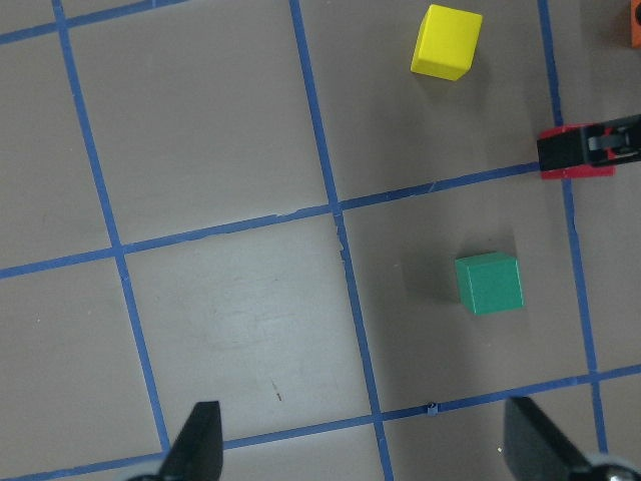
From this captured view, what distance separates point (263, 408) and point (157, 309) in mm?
160

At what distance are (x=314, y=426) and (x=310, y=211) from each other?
23.8 cm

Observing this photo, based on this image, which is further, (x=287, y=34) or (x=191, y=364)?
(x=191, y=364)

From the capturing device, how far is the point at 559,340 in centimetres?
50.0

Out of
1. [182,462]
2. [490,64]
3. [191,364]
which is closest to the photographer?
[182,462]

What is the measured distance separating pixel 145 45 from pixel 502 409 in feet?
1.774

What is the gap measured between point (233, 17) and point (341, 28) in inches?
4.29

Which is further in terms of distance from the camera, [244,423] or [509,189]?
[244,423]

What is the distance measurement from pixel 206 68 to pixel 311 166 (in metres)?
0.146

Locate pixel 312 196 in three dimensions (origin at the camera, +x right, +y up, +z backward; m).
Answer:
(-0.011, 0.048, -0.488)

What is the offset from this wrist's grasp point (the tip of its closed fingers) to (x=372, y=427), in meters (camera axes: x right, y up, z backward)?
(0.042, -0.148, -0.355)

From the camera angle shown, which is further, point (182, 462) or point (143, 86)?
point (143, 86)

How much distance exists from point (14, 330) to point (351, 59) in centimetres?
46.6

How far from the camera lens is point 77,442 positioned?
1.719 ft

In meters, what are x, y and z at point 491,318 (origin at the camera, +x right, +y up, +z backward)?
(0.180, -0.081, -0.499)

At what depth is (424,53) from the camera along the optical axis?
0.423m

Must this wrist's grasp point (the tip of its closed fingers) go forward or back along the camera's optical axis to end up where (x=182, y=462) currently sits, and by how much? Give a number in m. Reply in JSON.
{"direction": "back", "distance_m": 0.048}

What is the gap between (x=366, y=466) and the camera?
52.1 cm

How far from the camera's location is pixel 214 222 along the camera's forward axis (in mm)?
494

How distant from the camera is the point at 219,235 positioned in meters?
0.495

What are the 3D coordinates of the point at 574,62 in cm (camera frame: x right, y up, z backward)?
(25.4, 18.2, -46.8)

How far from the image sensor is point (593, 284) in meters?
0.493

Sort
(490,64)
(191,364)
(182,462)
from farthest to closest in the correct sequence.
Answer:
1. (191,364)
2. (490,64)
3. (182,462)

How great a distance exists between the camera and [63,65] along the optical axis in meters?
0.478

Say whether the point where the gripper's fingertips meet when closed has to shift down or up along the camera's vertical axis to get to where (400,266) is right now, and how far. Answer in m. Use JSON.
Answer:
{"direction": "up", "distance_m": 0.032}

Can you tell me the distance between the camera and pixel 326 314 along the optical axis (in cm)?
50.2

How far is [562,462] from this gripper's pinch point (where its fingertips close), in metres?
0.068
